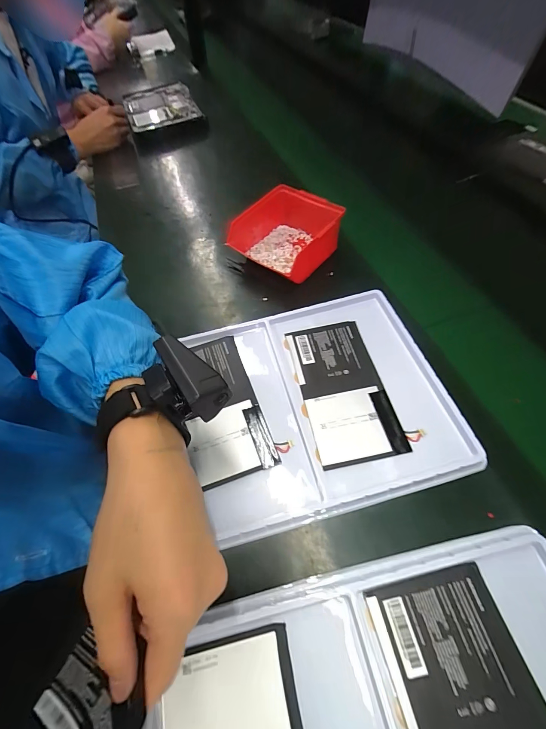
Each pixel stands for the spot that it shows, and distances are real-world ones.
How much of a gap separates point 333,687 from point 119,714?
0.137 metres

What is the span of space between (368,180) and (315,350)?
0.894m

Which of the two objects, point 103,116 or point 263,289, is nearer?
point 263,289

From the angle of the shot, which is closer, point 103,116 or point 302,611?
point 302,611

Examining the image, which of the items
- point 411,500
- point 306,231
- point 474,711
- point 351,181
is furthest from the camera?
point 351,181

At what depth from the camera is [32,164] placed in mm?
631

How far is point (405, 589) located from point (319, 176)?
109.2 cm

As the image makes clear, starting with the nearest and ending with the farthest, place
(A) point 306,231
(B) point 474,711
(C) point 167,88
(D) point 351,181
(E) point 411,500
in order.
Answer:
(B) point 474,711, (E) point 411,500, (A) point 306,231, (C) point 167,88, (D) point 351,181

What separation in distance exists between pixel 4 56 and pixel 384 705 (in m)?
1.107

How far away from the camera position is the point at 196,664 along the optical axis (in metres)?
0.223

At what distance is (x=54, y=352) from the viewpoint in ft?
0.743

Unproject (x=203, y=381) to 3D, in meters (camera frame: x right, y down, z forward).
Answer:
(-0.048, 0.012, 0.216)

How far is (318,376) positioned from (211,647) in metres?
0.259

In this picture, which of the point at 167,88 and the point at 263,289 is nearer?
the point at 263,289

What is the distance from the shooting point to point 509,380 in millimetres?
465

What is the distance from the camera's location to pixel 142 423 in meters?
0.213

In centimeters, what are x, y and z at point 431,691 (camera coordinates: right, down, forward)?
(10.6, 21.8, 21.2)

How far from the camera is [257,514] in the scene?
11.38 inches

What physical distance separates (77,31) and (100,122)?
89.9 centimetres

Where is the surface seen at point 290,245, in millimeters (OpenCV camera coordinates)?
(28, -189, 500)

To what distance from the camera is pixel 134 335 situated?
0.809 ft

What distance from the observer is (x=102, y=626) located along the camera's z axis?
0.170 m

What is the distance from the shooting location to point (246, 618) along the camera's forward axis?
0.764ft
